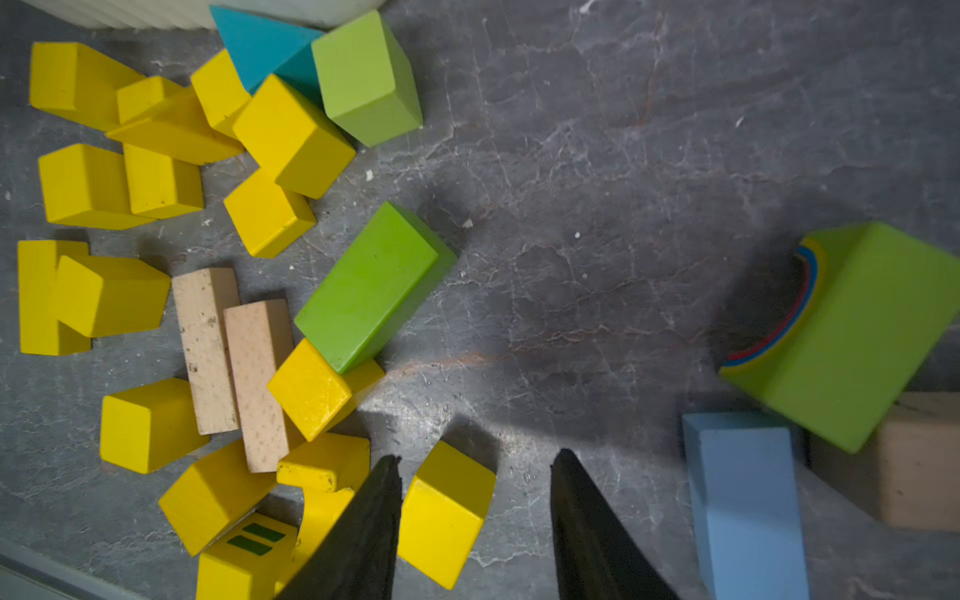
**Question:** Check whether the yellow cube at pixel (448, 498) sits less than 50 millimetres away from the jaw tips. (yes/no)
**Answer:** Yes.

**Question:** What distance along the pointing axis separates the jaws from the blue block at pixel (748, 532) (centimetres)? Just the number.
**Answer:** 0.8

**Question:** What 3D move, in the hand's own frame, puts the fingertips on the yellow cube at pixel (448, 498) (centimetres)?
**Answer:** 1.0 left, 3.3 down and 1.7 forward

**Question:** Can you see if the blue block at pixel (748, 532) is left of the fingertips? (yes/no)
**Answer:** No.

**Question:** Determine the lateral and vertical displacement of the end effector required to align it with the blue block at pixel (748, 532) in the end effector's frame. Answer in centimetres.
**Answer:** 9.6 right and 3.5 down

